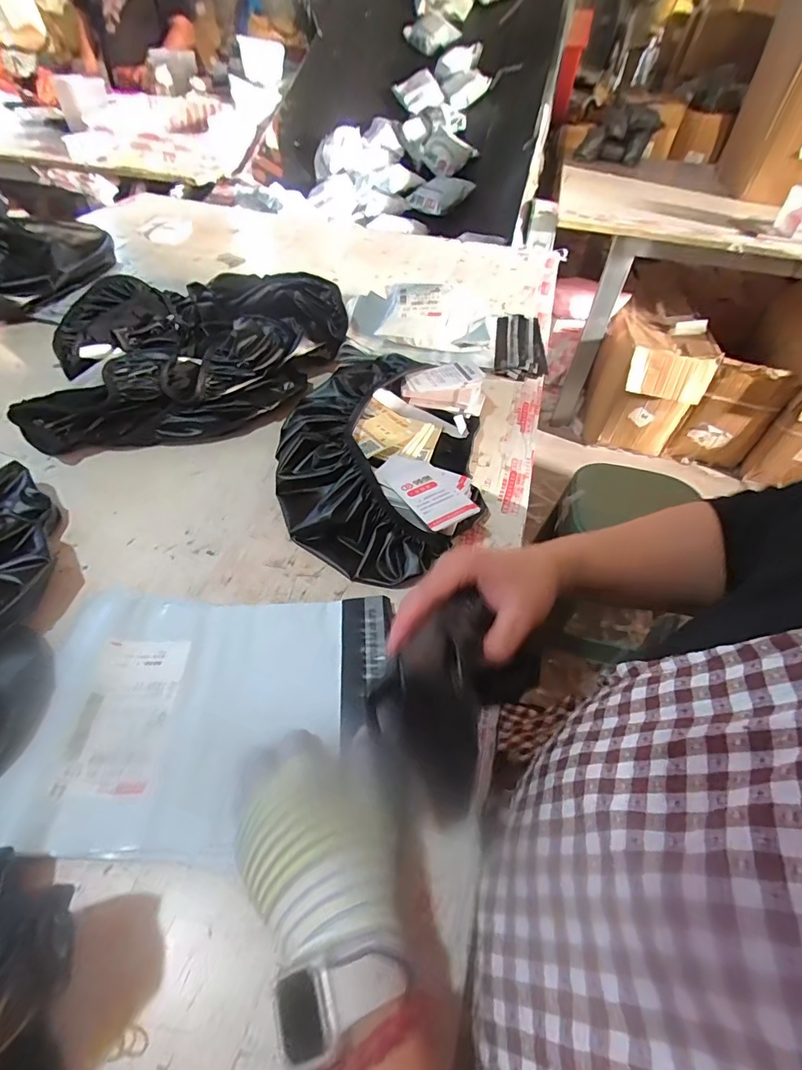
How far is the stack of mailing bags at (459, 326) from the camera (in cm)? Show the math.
Edges: (346, 308), (543, 343)
Actual size ≈ 35.1 cm
Size in the image = sqrt((543 - 346)^2 + (343 - 308)^2) = 200 px
Focal length ≈ 460 px
Depth = focal length * actual size / size in the image = 460 * 35.1 / 200 = 80.7 cm
